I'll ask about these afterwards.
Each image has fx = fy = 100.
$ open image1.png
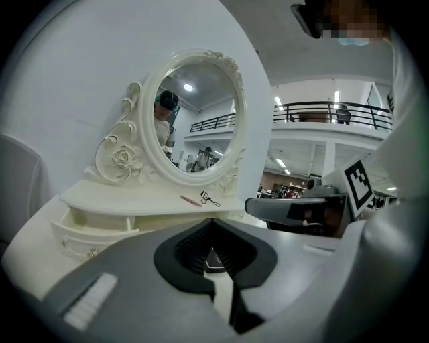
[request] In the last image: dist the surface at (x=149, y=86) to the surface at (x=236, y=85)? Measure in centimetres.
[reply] 46.7 cm
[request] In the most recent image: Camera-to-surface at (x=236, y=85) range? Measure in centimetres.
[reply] 46.6 cm
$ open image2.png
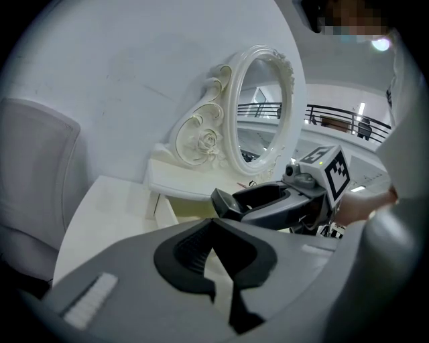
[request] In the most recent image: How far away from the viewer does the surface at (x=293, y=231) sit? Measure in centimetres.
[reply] 12.5 cm
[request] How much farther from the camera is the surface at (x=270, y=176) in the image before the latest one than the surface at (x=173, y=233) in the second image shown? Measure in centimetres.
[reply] 514.8 cm
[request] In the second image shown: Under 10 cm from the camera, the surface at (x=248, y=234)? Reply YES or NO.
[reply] YES
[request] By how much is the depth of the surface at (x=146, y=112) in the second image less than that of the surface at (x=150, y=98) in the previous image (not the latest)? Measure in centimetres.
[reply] 3.4 cm
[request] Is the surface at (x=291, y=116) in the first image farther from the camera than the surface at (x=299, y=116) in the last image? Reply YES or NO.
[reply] YES
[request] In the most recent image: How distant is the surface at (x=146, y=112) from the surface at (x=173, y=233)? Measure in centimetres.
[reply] 27.2 cm
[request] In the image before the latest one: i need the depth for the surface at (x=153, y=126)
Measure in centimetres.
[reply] 26.7 cm
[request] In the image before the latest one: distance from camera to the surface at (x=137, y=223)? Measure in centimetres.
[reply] 24.9 cm
